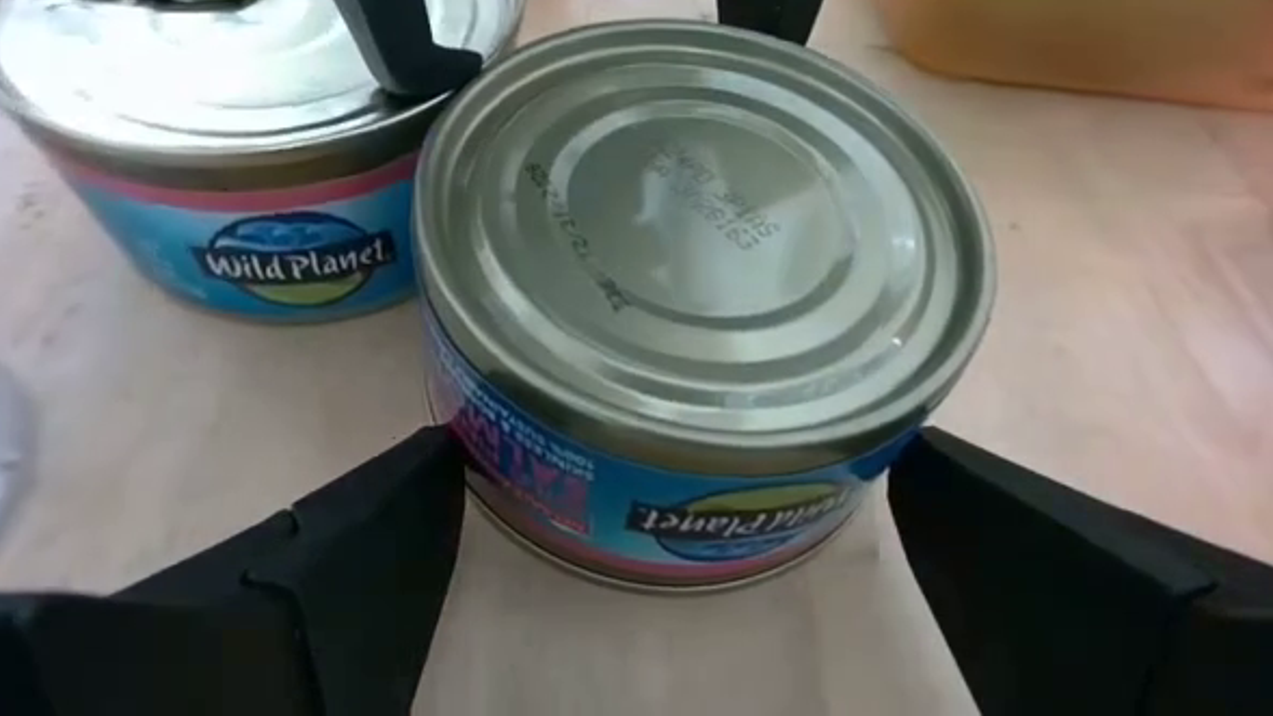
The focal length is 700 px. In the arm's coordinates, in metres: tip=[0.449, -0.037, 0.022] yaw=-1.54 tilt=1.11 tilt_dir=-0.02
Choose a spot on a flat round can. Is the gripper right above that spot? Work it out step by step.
Flat round can: pixel (701, 308)
Where the gripper would land: (673, 451)
Error right in the picture ≈ -0.002 m
Error up in the picture ≈ -0.001 m
Picture right, in the arm's axes = (cos(yaw), sin(yaw)) = (cos(-1.54), sin(-1.54)) = (0.031, -1.000)
Picture up, in the arm's axes = (-sin(yaw), cos(yaw)) = (1.000, 0.031)
Move = error right * picture right + error up * picture up = -0.002 * (0.031, -1.000) + (-0.001) * (1.000, 0.031) = (-0.001, 0.002) m
Goal = tip + move = (0.449, -0.037) + (-0.001, 0.002) = (0.448, -0.035) m
Length of the move = sqrt((-0.001)^2 + 0.002^2) = 0.002 m
Lined up (within 0.02 m)? 0.002 < 0.02, so yes
